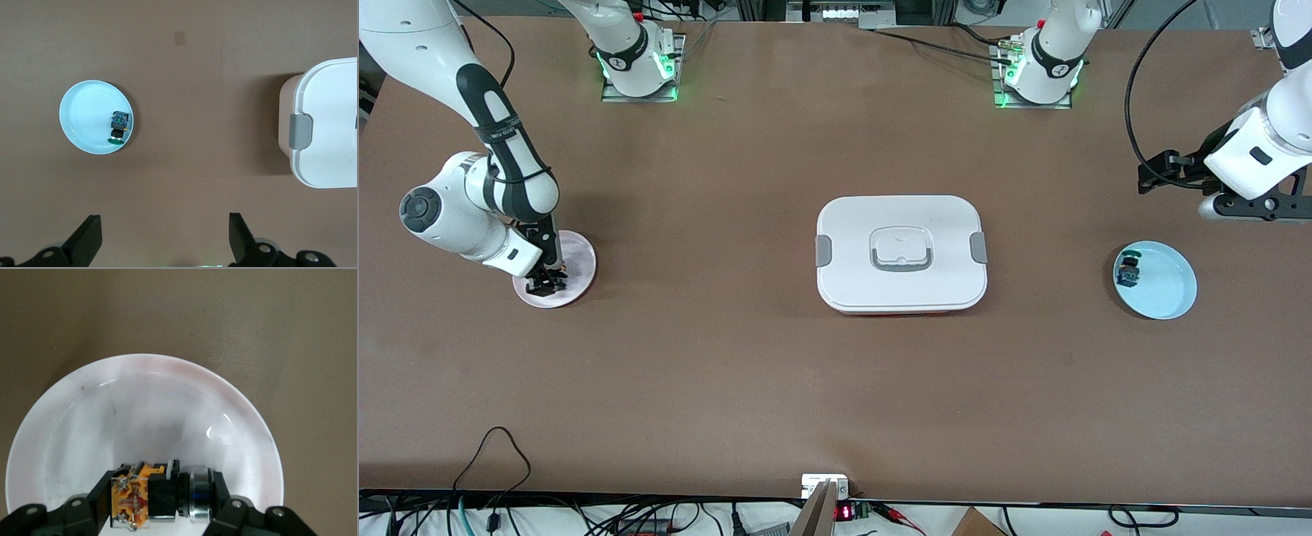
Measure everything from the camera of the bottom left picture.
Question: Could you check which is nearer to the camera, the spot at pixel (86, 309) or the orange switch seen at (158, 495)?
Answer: Closer: the orange switch seen at (158, 495)

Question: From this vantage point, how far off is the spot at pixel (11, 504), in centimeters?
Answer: Depth: 15 cm.

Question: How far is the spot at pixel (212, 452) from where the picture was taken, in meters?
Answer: Roughly 0.16 m.

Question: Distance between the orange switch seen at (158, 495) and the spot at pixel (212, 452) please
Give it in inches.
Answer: Estimated: 2 in.

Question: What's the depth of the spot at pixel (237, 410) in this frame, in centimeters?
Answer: Around 15 cm.

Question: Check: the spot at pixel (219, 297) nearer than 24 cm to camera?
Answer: yes

